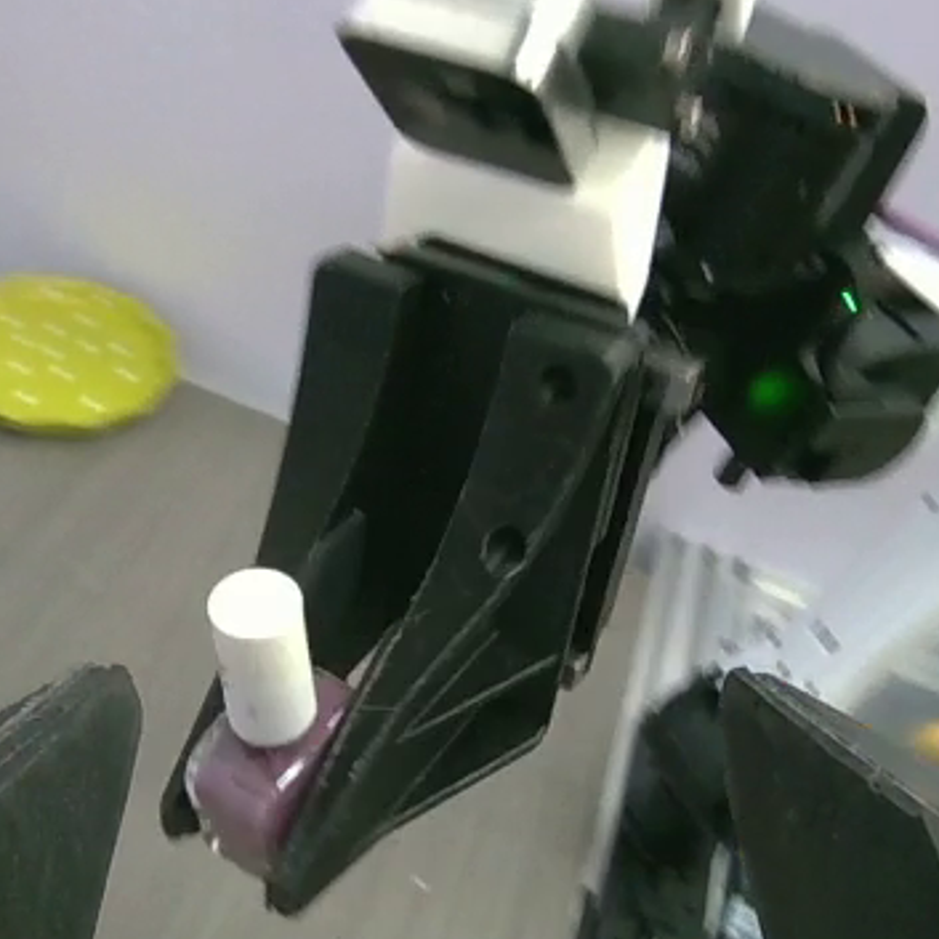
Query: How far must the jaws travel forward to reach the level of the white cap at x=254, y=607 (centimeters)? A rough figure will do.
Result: around 2 centimeters
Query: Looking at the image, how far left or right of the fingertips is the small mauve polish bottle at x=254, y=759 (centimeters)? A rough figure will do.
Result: left 3 centimeters
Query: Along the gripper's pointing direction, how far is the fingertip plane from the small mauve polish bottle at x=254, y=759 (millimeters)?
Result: around 14 millimeters
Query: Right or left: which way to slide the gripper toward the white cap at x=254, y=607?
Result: left
